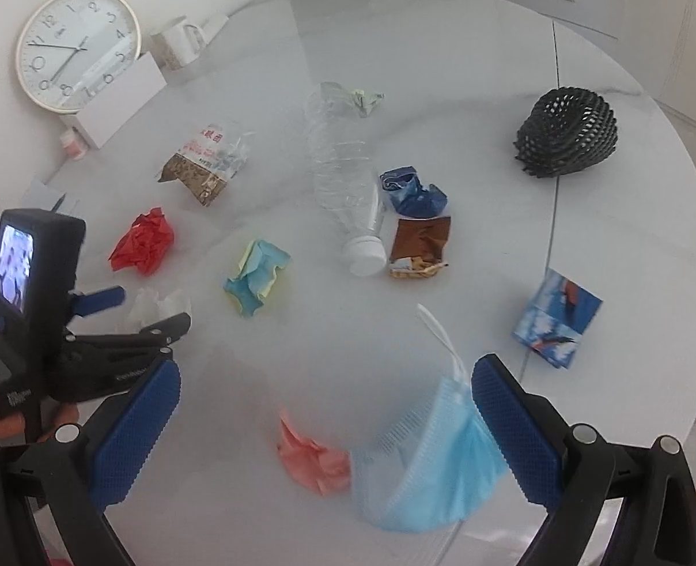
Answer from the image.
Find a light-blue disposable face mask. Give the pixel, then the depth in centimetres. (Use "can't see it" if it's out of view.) (433, 467), 15.9 centimetres
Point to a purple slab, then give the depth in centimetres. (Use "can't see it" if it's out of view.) can't see it
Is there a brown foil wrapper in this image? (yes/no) yes
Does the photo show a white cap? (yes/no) yes
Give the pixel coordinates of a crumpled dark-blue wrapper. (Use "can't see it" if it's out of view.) (413, 193)
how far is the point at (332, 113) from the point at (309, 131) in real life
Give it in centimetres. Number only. 4.1
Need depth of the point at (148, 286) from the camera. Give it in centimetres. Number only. 31.8
